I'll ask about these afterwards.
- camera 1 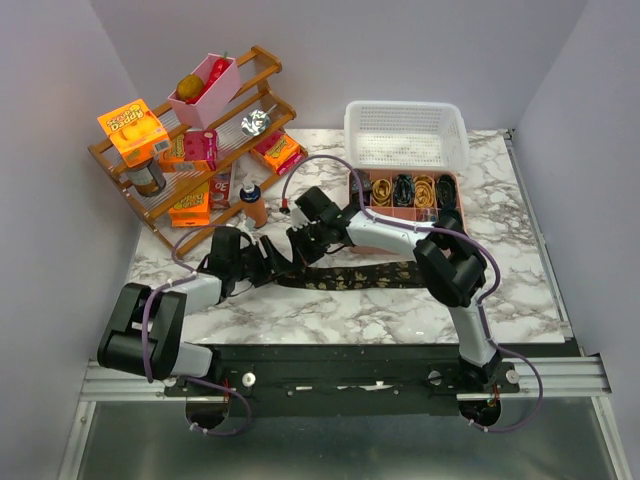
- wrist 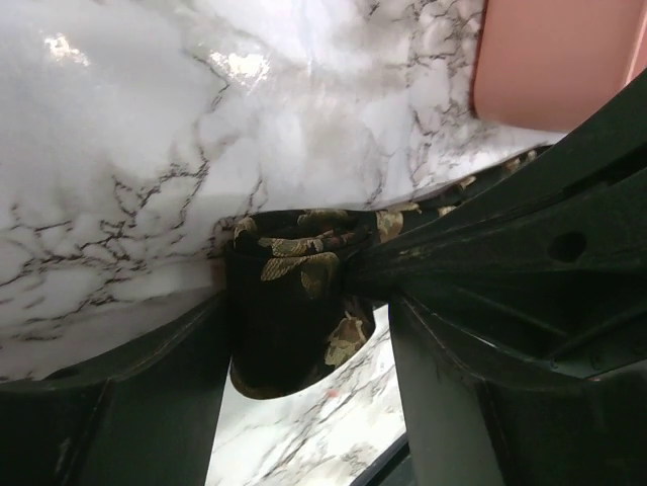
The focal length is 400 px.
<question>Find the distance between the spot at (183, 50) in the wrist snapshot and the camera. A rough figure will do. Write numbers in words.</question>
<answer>one hundred sixteen millimetres</answer>
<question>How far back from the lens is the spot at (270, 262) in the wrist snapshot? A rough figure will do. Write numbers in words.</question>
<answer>one hundred twenty-eight millimetres</answer>
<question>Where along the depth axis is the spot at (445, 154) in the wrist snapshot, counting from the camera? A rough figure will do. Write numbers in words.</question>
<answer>two hundred fifty-one millimetres</answer>
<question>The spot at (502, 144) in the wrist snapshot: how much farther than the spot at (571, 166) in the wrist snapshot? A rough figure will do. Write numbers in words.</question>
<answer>two hundred ten millimetres</answer>
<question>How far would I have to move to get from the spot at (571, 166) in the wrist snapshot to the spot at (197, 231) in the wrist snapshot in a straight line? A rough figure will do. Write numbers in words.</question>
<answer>one hundred fifteen millimetres</answer>
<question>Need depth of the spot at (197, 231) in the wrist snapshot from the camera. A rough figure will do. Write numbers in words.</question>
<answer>one hundred thirty-six millimetres</answer>
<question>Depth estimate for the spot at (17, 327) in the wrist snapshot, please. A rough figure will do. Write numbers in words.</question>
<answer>one hundred four millimetres</answer>
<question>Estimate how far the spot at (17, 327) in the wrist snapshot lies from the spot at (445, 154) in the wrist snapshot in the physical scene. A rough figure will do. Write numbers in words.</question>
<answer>two hundred thirty millimetres</answer>
